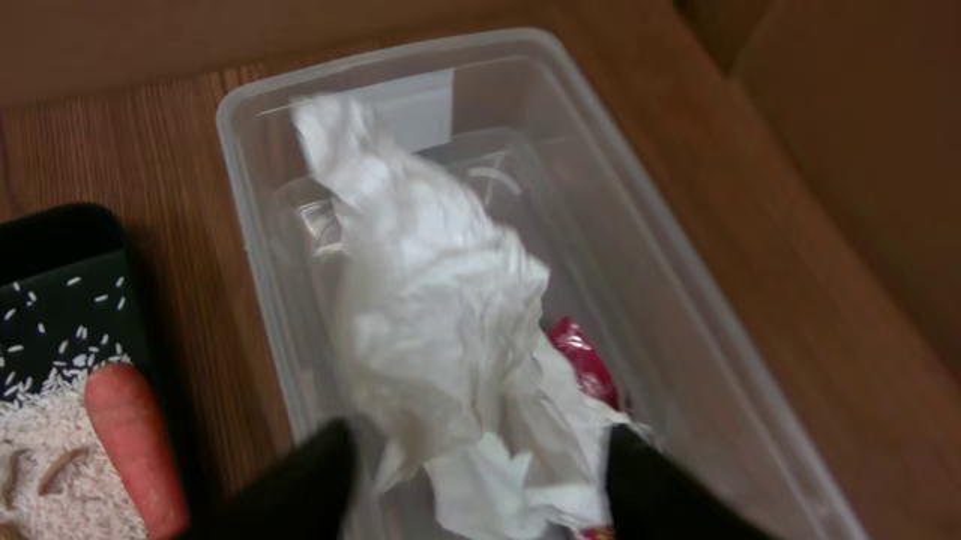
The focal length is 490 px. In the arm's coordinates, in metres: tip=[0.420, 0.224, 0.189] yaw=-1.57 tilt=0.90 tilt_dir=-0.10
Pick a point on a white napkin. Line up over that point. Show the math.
White napkin: at (461, 383)
Where the gripper would land: (435, 474)
Offset right in the picture ≈ 0.009 m
Offset up in the picture ≈ 0.040 m
Picture right, in the arm's axes = (cos(yaw), sin(yaw)) = (cos(-1.57), sin(-1.57)) = (0.001, -1.000)
Picture up, in the arm's axes = (-sin(yaw), cos(yaw)) = (1.000, 0.001)
Move = offset right · picture right + offset up · picture up = 0.009 · (0.001, -1.000) + 0.040 · (1.000, 0.001) = (0.040, -0.009) m
New position = tip + move = (0.420, 0.224) + (0.040, -0.009) = (0.460, 0.215) m
Distance to move = √(0.040² + (-0.009)²) = 0.041 m
Lined up before moving (within 0.02 m)? 0.041 ≥ 0.02, so no
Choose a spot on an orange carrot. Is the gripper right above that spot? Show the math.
Orange carrot: at (125, 414)
Where the gripper would land: (435, 474)
Offset right in the picture ≈ -0.154 m
Offset up in the picture ≈ 0.024 m
Picture right, in the arm's axes = (cos(yaw), sin(yaw)) = (cos(-1.57), sin(-1.57)) = (0.001, -1.000)
Picture up, in the arm's axes = (-sin(yaw), cos(yaw)) = (1.000, 0.001)
Move = offset right · picture right + offset up · picture up = -0.154 · (0.001, -1.000) + 0.024 · (1.000, 0.001) = (0.024, 0.154) m
New position = tip + move = (0.420, 0.224) + (0.024, 0.154) = (0.444, 0.378) m
Distance to move = √(0.024² + 0.154²) = 0.156 m
Lined up (within 0.02 m)? 0.156 ≥ 0.02, so no
